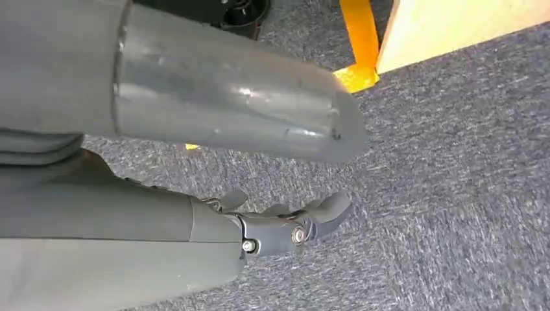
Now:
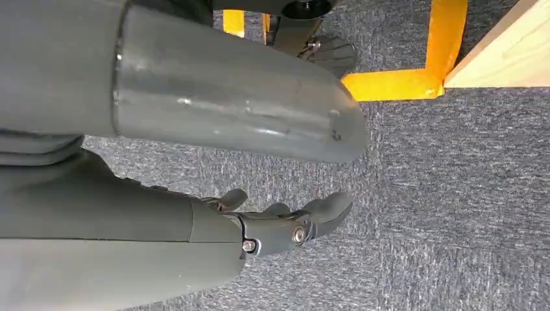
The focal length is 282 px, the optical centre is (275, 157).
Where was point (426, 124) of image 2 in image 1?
[375, 109]
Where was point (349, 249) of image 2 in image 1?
[350, 248]
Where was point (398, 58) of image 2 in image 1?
[331, 62]
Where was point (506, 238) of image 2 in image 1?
[479, 185]
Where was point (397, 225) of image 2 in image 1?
[384, 209]
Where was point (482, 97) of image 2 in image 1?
[410, 73]
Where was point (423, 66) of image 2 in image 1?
[354, 62]
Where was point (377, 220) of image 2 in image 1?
[365, 210]
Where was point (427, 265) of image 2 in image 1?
[425, 237]
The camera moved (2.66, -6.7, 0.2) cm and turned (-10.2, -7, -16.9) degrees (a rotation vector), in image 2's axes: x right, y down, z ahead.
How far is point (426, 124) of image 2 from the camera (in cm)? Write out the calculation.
Same point in image 1: (375, 109)
Lens distortion: small
Without the rotation = (375, 109) rotated by (10.2, 7, 16.9) degrees = (439, 92)
Shift in y = 92 - 124 = -32 px
Pixels from centre = 92 - 157 = -65 px
Depth = (focal length · move down - pixels from centre · move ahead) / shift = (282 · (-6.7) - (-65) · 0.2) / (-32) = (-1889.4 - (-13)) / (-32) = -1876.4 / (-32) = 58.6 cm
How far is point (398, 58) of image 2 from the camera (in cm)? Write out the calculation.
Same point in image 1: (331, 62)
Lens distortion: small
Without the rotation = (331, 62) rotated by (10.2, 7, 16.9) degrees = (410, 26)
Shift in y = 26 - 58 = -32 px
Pixels from centre = 26 - 157 = -131 px
Depth = (focal length · move down - pixels from centre · move ahead) / shift = (282 · (-6.7) - (-131) · 0.2) / (-32) = (-1889.4 - (-26.2)) / (-32) = -1863.2 / (-32) = 58.2 cm
